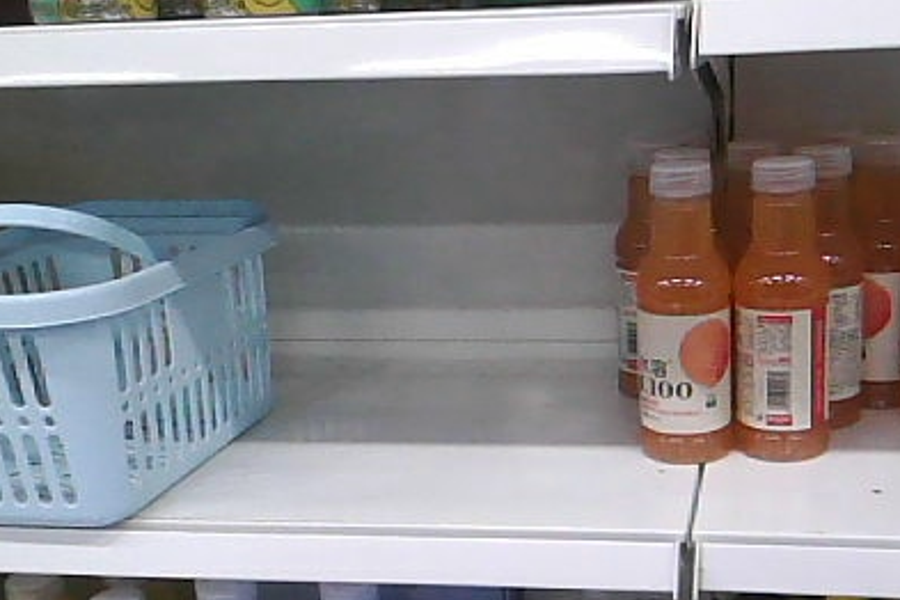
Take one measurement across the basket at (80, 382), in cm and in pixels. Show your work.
Real size ≈ 19.3 cm
Opposite edges: (80, 207), (80, 525)
Apparent size = 525 - 207 = 318 px
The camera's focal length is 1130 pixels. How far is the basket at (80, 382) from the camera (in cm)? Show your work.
Depth = focal length × real size / apparent size = 1130 × 19.3 / 318 = 68.6 cm
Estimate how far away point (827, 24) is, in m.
0.541
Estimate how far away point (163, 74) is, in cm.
59.8
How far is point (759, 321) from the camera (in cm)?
72.6
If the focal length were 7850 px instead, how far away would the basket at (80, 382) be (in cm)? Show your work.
Depth = focal length × real size / apparent size = 7850 × 19.3 / 318 = 476.4 cm
